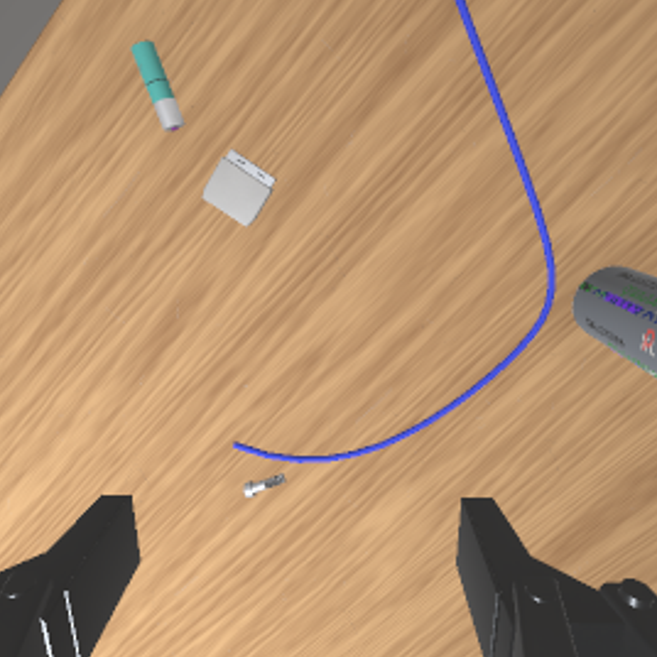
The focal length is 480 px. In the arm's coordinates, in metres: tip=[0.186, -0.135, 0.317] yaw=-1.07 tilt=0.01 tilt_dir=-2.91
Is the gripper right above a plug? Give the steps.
Plug: at (239, 187)
Where the gripper would land: (330, 283)
Offset right in the picture ≈ -0.060 m
Offset up in the picture ≈ 0.067 m
Picture right, in the arm's axes = (cos(yaw), sin(yaw)) = (cos(-1.07), sin(-1.07)) = (0.480, -0.877)
Picture up, in the arm's axes = (-sin(yaw), cos(yaw)) = (0.877, 0.480)
Move = offset right × picture right + offset up × picture up = -0.060 × (0.480, -0.877) + 0.067 × (0.877, 0.480) = (0.030, 0.085) m
Goal = tip + move = (0.186, -0.135) + (0.030, 0.085) = (0.216, -0.050) m
Distance to move = √(0.030² + 0.085²) = 0.090 m
Lined up (within 0.02 m)? 0.090 ≥ 0.02, so no
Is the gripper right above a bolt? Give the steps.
Bolt: at (265, 484)
Where the gripper would land: (330, 283)
Offset right in the picture ≈ -0.052 m
Offset up in the picture ≈ -0.163 m
Picture right, in the arm's axes = (cos(yaw), sin(yaw)) = (cos(-1.07), sin(-1.07)) = (0.480, -0.877)
Picture up, in the arm's axes = (-sin(yaw), cos(yaw)) = (0.877, 0.480)
Move = offset right × picture right + offset up × picture up = -0.052 × (0.480, -0.877) + (-0.163) × (0.877, 0.480) = (-0.168, -0.033) m
Goal = tip + move = (0.186, -0.135) + (-0.168, -0.033) = (0.018, -0.168) m
Distance to move = √((-0.168)² + (-0.033)²) = 0.171 m
Lined up (within 0.02 m)? 0.171 ≥ 0.02, so no
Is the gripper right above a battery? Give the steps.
Battery: at (158, 84)
Where the gripper would land: (330, 283)
Offset right in the picture ≈ -0.107 m
Offset up in the picture ≈ 0.128 m
Picture right, in the arm's axes = (cos(yaw), sin(yaw)) = (cos(-1.07), sin(-1.07)) = (0.480, -0.877)
Picture up, in the arm's axes = (-sin(yaw), cos(yaw)) = (0.877, 0.480)
Move = offset right × picture right + offset up × picture up = -0.107 × (0.480, -0.877) + 0.128 × (0.877, 0.480) = (0.061, 0.155) m
Goal = tip + move = (0.186, -0.135) + (0.061, 0.155) = (0.247, 0.020) m
Distance to move = √(0.061² + 0.155²) = 0.167 m
Lined up (within 0.02 m)? 0.167 ≥ 0.02, so no
